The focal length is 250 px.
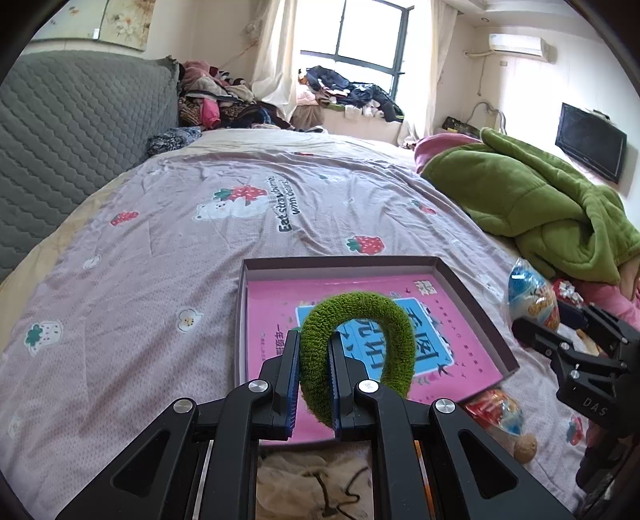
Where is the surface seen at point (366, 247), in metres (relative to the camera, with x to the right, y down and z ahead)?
(0.086, -0.046, 0.420)

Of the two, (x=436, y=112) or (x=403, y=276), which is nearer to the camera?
(x=403, y=276)

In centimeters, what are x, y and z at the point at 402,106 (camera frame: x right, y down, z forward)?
(113.8, -222.8, 257.4)

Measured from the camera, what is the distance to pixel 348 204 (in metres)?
0.530

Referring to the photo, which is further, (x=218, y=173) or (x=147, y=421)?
(x=218, y=173)

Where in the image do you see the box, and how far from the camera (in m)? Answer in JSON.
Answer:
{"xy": [472, 304], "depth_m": 0.294}

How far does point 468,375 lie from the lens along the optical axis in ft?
0.743

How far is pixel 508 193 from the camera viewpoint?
51.5 cm

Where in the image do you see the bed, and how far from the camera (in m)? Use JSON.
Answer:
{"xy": [160, 256], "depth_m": 0.320}

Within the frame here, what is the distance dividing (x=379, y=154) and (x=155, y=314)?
1.200 meters

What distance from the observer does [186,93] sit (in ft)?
3.929

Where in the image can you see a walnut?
(524,444)

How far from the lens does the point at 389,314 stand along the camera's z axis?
0.125 meters

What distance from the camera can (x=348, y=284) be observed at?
33.3 centimetres

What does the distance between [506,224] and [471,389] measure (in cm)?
56.0

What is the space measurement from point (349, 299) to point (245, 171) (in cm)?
62.0

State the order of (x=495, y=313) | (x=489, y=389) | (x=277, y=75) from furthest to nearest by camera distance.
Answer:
(x=277, y=75)
(x=495, y=313)
(x=489, y=389)

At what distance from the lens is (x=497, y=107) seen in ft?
6.128

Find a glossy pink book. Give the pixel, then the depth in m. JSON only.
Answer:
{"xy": [272, 320], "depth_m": 0.272}

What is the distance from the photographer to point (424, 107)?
213.1 cm

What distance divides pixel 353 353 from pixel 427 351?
9.0 centimetres
